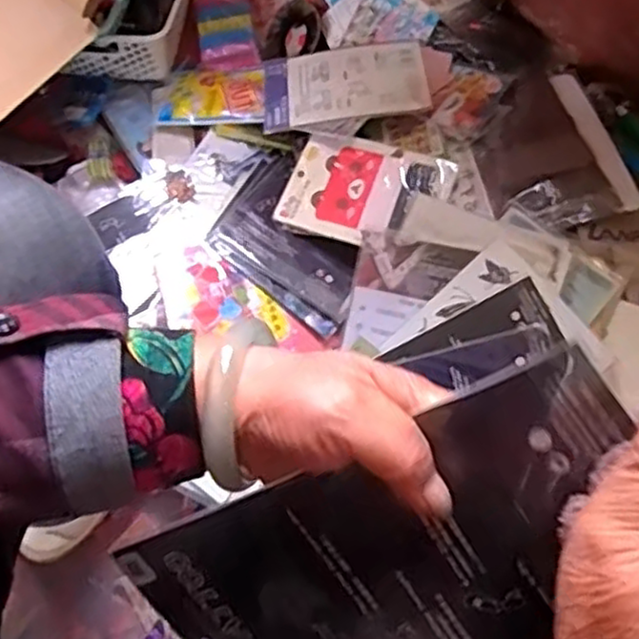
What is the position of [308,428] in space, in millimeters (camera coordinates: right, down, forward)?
(-4, 40, 279)

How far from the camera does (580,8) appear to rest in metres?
0.81

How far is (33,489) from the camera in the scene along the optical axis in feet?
1.03

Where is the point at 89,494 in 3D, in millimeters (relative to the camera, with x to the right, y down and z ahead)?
(-96, 72, 321)

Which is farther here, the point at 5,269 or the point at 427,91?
the point at 427,91

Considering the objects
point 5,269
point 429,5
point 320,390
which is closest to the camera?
point 320,390

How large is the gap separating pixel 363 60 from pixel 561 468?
69.7 centimetres

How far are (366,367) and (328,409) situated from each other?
0.03 m

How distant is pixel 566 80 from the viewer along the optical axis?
0.82 m

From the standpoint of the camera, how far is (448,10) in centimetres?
84.3

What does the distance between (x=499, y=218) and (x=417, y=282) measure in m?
0.11

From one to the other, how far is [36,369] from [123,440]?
47 mm

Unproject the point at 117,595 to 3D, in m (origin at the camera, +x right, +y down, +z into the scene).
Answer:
(-0.194, 0.265, 0.754)

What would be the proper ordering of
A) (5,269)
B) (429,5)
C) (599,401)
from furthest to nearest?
(429,5), (5,269), (599,401)

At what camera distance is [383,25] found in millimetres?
858

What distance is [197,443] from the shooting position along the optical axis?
0.32m

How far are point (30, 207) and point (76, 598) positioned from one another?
50.3 centimetres

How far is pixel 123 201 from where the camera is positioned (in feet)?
2.65

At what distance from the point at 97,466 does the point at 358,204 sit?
526 mm

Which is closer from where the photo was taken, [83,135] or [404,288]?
[404,288]

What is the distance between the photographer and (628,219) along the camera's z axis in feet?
2.35

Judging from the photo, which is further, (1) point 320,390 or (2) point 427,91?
(2) point 427,91

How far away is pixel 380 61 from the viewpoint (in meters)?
0.86
